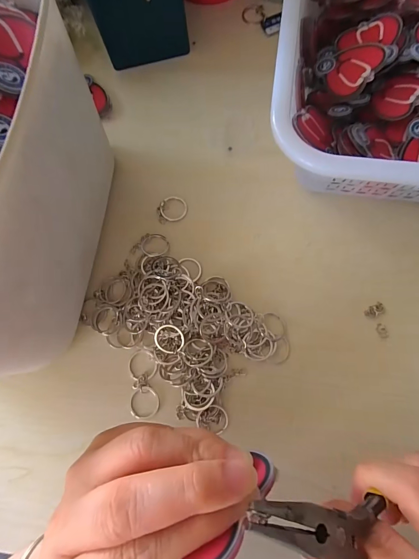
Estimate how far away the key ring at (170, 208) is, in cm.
29.0
